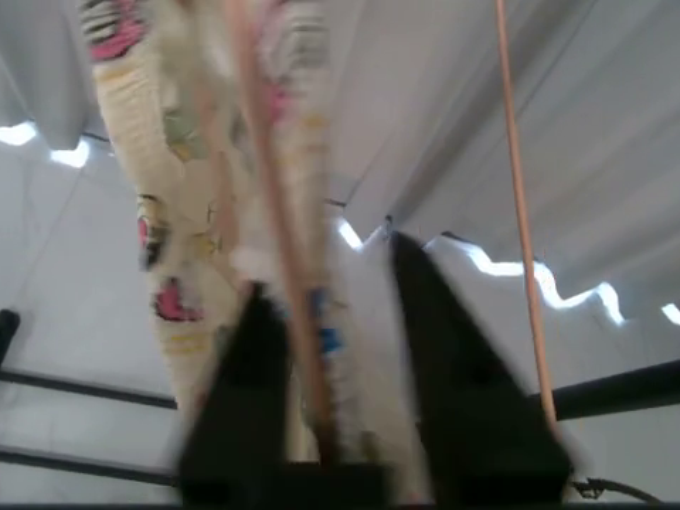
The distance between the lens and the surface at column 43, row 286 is 1003 mm.
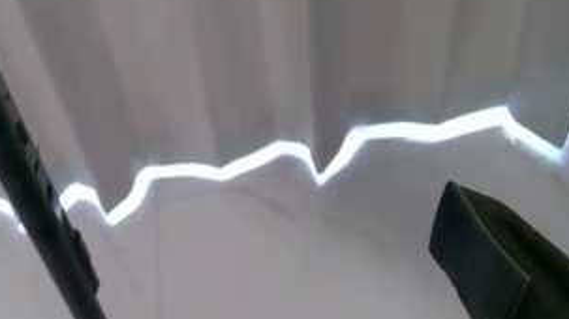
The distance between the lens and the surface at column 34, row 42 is 1056 mm.
